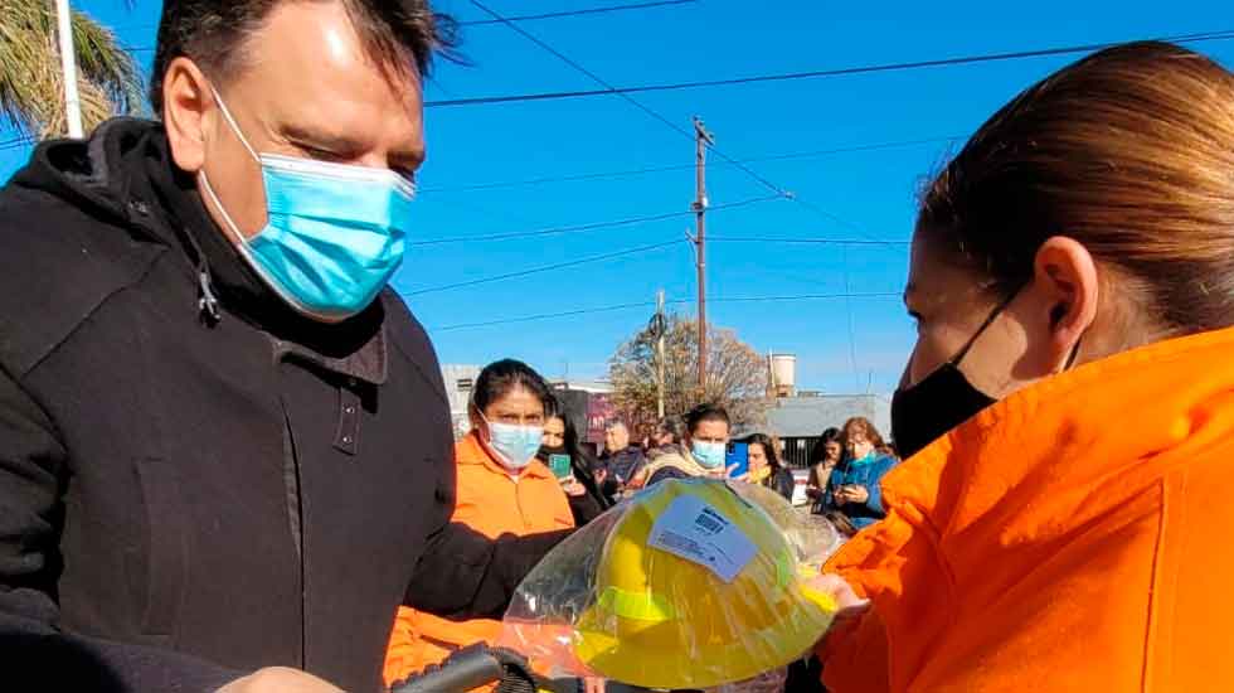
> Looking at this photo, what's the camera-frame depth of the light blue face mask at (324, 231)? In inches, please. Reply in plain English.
The light blue face mask at (324, 231) sits 29.9 in from the camera.
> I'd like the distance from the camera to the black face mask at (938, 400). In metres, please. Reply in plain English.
From where the picture was taken, the black face mask at (938, 400) is about 0.710 m away.
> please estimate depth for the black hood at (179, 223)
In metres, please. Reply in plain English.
The black hood at (179, 223) sits 0.720 m from the camera.
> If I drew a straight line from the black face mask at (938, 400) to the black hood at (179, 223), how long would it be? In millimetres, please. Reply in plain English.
The distance from the black face mask at (938, 400) to the black hood at (179, 223) is 447 mm.
